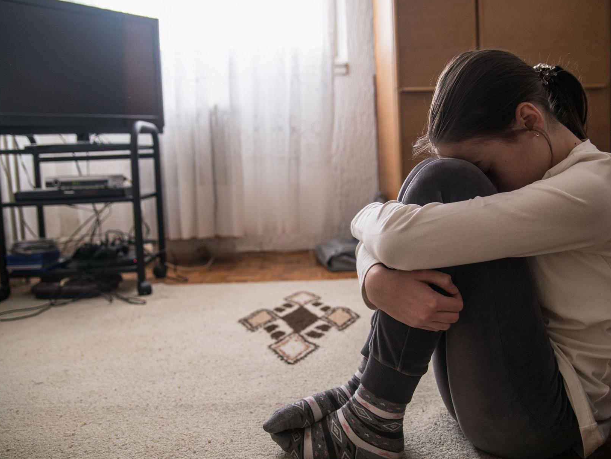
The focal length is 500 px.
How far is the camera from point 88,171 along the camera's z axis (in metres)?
2.70

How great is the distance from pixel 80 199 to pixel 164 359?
3.14ft

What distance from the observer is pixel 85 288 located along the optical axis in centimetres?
204

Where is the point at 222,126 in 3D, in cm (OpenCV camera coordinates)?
(-43, -54, 265)

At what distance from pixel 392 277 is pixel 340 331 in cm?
85

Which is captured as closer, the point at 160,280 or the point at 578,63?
the point at 578,63

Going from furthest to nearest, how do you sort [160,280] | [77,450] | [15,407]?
[160,280]
[15,407]
[77,450]

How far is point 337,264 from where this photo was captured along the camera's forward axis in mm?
2385

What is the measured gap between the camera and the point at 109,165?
2750mm

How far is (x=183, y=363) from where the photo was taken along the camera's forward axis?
1.33 metres

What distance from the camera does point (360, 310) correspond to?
5.63 ft

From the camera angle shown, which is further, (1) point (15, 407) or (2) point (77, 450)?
(1) point (15, 407)

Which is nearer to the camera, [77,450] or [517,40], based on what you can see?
[77,450]

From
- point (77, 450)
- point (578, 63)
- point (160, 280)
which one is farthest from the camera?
point (160, 280)

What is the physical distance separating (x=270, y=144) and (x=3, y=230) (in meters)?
1.29

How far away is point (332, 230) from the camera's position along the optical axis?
2.86m

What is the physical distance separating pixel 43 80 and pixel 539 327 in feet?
6.59

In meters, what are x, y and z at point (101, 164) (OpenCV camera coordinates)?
(-1.10, -0.35, 2.76)

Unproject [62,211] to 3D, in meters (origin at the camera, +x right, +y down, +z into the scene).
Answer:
(-1.29, -0.09, 2.73)

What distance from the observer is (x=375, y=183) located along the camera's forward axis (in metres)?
2.83

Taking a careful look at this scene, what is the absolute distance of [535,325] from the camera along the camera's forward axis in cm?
67

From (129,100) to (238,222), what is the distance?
83 cm

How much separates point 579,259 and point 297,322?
41.2 inches
